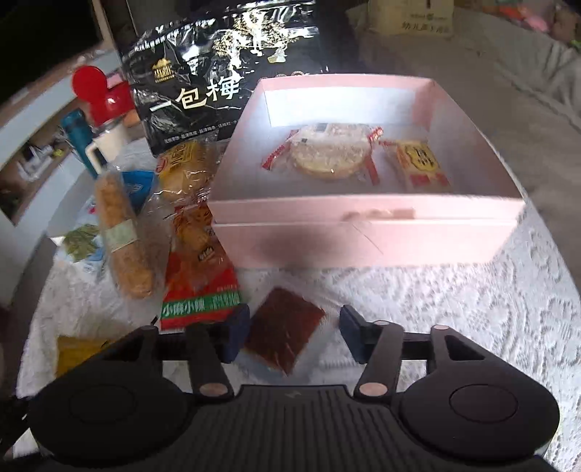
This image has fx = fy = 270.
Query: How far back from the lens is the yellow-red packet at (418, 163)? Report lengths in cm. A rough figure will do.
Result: Close to 21 centimeters.
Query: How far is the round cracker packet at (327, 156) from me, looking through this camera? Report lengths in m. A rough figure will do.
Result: Depth: 0.23 meters.
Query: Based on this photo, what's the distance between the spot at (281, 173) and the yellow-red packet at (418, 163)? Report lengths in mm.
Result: Somewhere around 125 millimeters.
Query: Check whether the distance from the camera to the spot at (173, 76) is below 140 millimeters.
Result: No.
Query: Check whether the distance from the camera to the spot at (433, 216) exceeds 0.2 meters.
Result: No.
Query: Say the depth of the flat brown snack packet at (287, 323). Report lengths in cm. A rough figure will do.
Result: It's 17 centimeters away.
